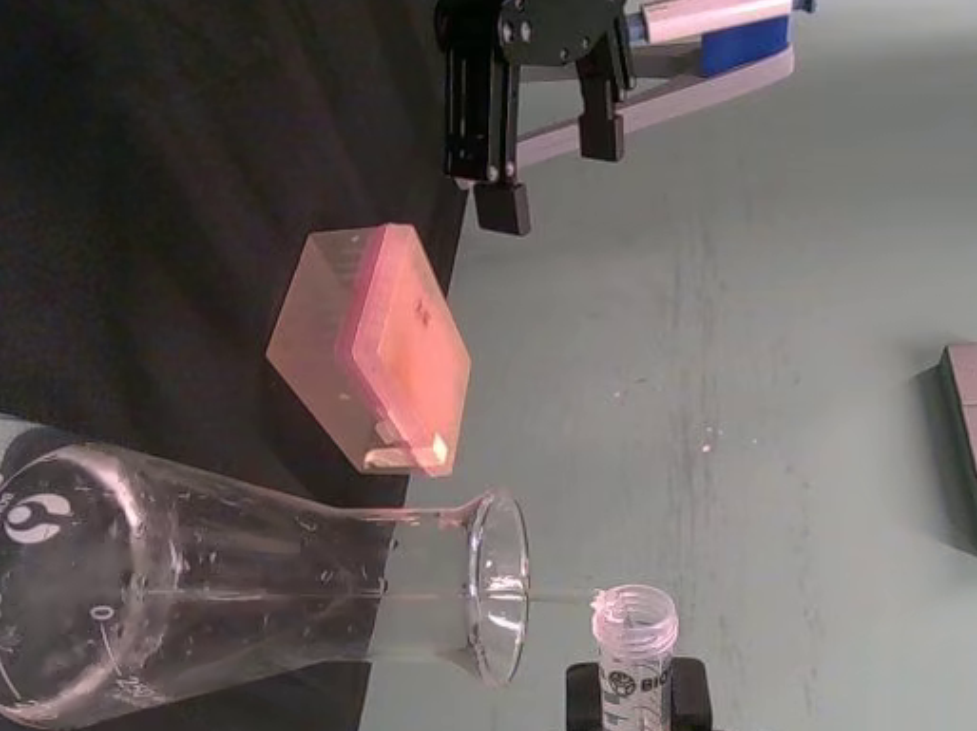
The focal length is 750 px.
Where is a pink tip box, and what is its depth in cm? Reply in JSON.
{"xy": [369, 350], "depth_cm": 33.5}
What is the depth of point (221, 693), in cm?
30.3
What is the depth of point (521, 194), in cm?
26.3
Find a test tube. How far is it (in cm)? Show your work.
Position in the image: (635, 625)
Endpoints: (603, 711), (670, 711)
Apparent size = 670 - 603 = 67 px
Actual size ≈ 1.3 cm
Depth = focal length × actual size / apparent size = 750 × 1.3 / 67 = 14.6 cm
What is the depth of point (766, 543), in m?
0.80
